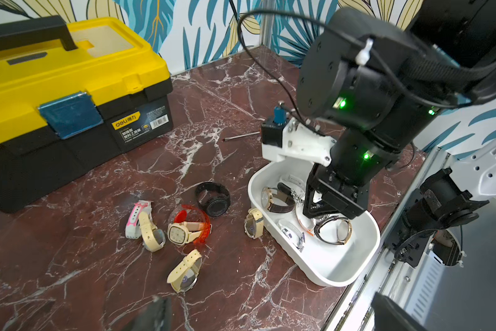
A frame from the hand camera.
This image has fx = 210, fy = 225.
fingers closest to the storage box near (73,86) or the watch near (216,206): watch
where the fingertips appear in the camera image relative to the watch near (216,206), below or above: below
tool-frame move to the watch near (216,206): left 10.4 cm, down 12.4 cm, forward 28.0 cm
